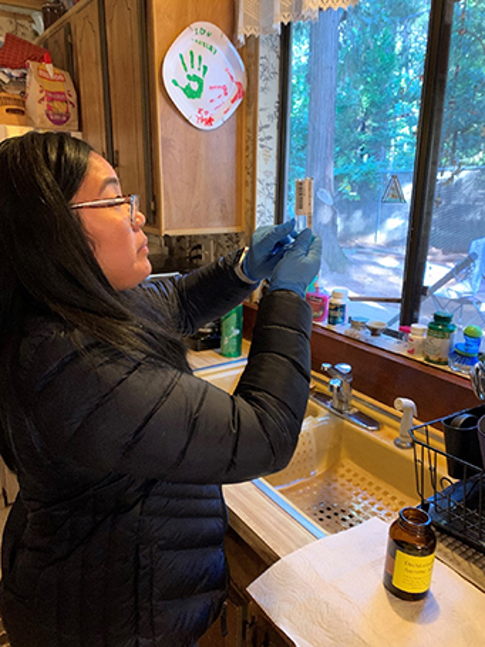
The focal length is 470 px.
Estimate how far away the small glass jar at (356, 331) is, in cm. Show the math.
Endpoints: (360, 317), (360, 341)
True size ≈ 7.7 cm
Size in pixels = 341 - 317 = 24 px
Distance = focal length × true size / size in pixels = 470 × 7.7 / 24 = 150.8 cm
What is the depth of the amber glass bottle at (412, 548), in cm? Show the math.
Endpoints: (417, 507), (405, 599)
True size ≈ 14.1 cm
Size in pixels = √((417 - 405)² + (599 - 507)²) = 93 px
Distance = focal length × true size / size in pixels = 470 × 14.1 / 93 = 71.3 cm
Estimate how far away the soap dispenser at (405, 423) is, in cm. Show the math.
Endpoints: (405, 398), (405, 448)
True size ≈ 12.9 cm
Size in pixels = 448 - 398 = 50 px
Distance = focal length × true size / size in pixels = 470 × 12.9 / 50 = 121.3 cm
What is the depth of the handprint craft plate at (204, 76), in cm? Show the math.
Endpoints: (175, 38), (235, 111)
True size ≈ 32.1 cm
Size in pixels = √((235 - 175)² + (111 - 38)²) = 94 px
Distance = focal length × true size / size in pixels = 470 × 32.1 / 94 = 160.5 cm
